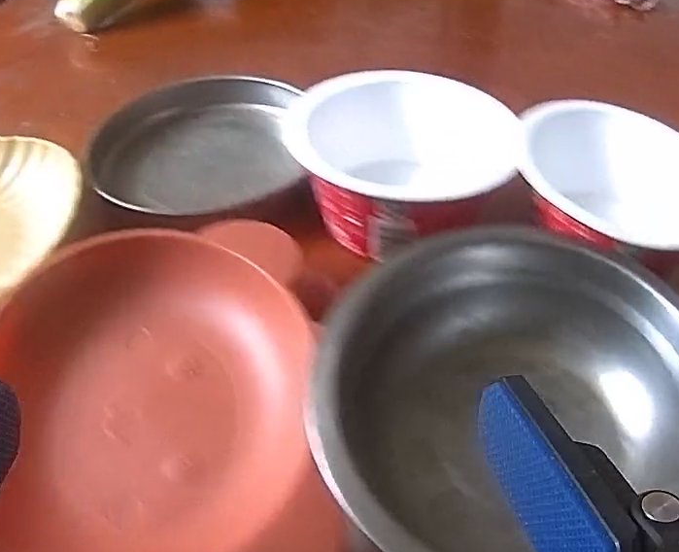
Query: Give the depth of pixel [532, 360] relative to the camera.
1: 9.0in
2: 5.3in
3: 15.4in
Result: 1
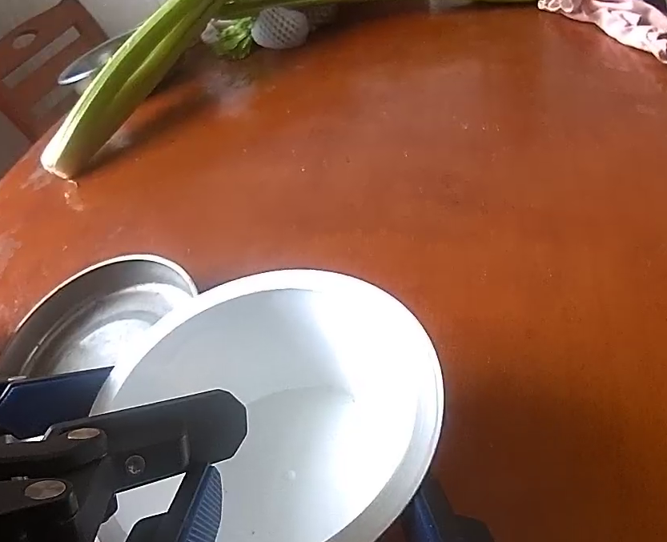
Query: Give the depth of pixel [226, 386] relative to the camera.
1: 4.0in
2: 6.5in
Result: 2
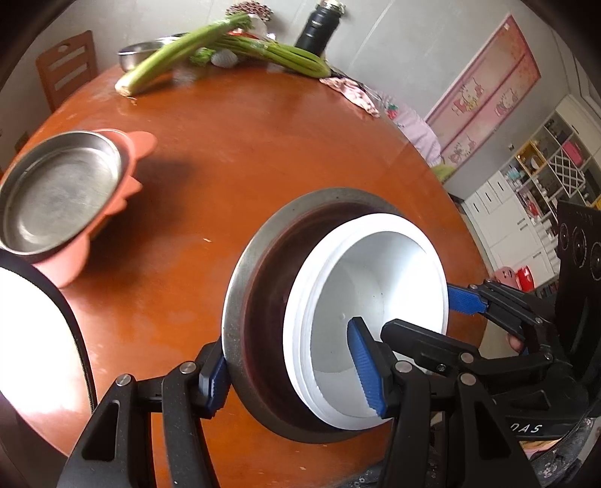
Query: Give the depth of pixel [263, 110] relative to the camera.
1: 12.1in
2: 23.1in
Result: 1
